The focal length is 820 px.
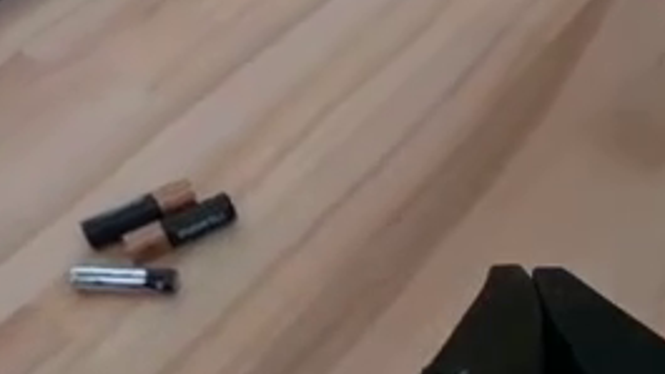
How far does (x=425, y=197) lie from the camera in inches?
15.33

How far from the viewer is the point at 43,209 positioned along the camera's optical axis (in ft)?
1.27

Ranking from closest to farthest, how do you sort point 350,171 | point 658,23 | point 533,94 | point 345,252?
point 345,252
point 350,171
point 533,94
point 658,23

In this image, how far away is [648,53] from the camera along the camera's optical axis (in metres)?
0.45

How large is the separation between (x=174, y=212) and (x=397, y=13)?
176 mm

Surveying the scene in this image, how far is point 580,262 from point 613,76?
12.5cm

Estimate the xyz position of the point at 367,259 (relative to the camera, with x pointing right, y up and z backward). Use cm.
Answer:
(1.7, -3.3, -37.0)

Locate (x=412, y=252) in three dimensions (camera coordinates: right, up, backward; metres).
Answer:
(0.038, -0.030, -0.372)

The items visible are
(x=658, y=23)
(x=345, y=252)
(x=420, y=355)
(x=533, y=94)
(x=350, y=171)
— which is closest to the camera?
(x=420, y=355)

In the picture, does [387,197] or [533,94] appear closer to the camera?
[387,197]

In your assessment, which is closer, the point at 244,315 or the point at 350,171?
the point at 244,315

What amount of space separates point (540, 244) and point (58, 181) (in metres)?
0.22

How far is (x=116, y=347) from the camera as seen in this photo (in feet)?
1.14

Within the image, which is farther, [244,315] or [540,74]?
[540,74]

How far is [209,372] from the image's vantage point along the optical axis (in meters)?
0.34

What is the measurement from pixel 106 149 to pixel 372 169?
0.413 feet

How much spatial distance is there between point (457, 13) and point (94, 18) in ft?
0.65

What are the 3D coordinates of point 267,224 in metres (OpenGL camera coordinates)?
(-0.028, -0.017, -0.381)

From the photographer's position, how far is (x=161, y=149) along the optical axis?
1.329 ft

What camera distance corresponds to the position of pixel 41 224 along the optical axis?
381mm

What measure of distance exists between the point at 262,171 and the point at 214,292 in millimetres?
66

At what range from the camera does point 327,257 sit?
1.215ft

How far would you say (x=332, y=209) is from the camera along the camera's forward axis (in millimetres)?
386
